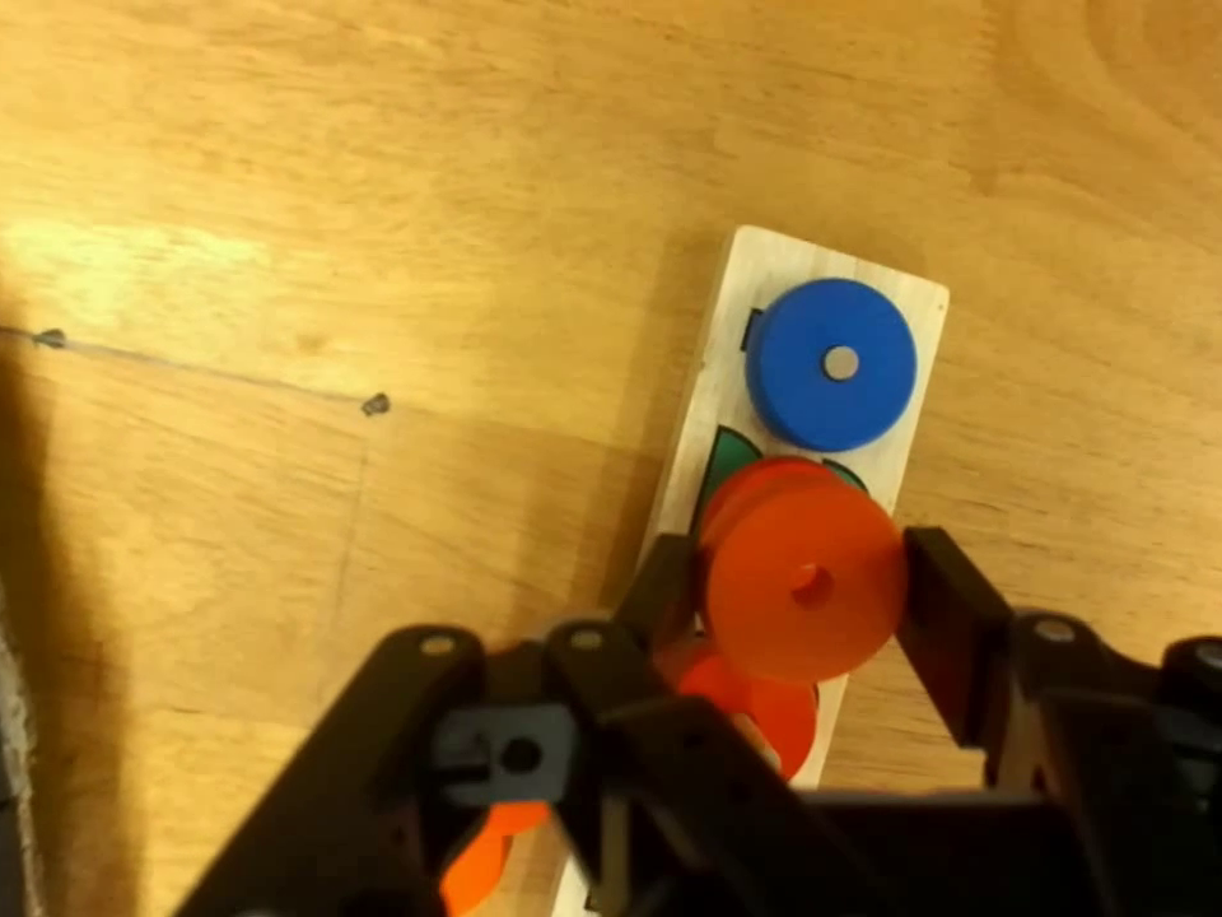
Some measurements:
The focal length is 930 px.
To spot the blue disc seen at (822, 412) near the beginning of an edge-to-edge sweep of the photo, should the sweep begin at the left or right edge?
right

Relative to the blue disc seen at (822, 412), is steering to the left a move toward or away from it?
away from

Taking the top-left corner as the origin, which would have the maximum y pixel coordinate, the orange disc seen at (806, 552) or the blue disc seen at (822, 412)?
the orange disc

